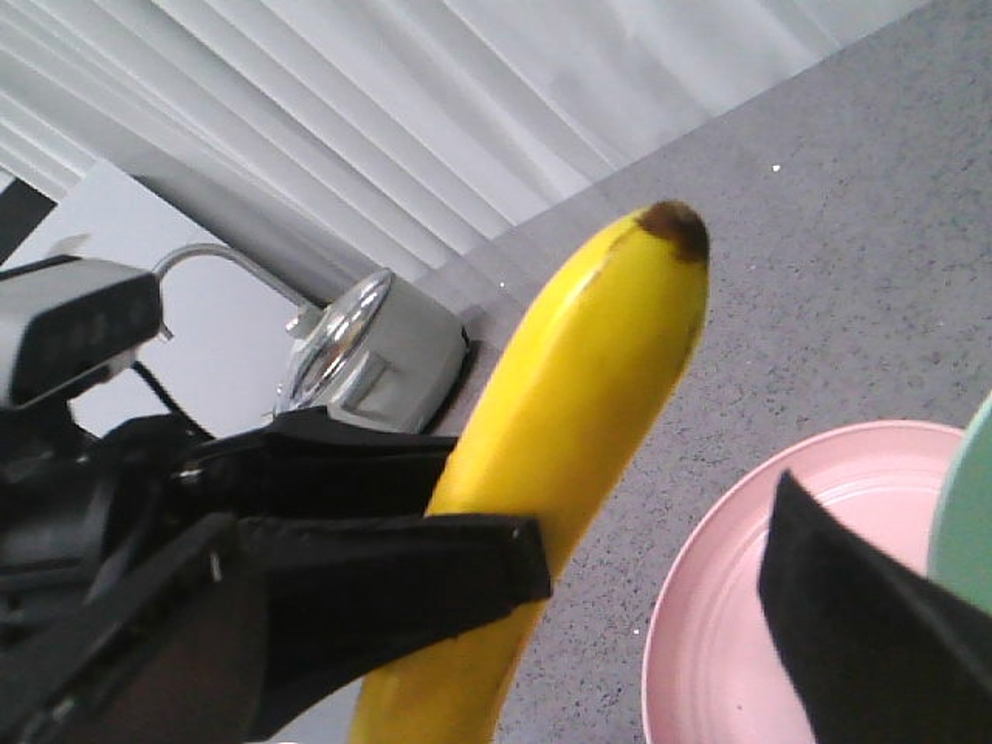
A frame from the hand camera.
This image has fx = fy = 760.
Prompt: left or right: gripper position relative to the banana seen at (x=594, y=360) in the image?
Response: Left

Prompt: Horizontally, does moving the gripper right lead toward the pink plate seen at (x=715, y=685)?
Response: Yes

Prompt: For the banana seen at (x=594, y=360) to reach the pink plate seen at (x=715, y=685), which vertical direction in the image does it need to move?
Response: Down

Prompt: Suppose the pink plate seen at (x=715, y=685) doesn't move. Would the banana seen at (x=594, y=360) have to travel farther from the camera or closer to the camera to reach it?
Response: Farther

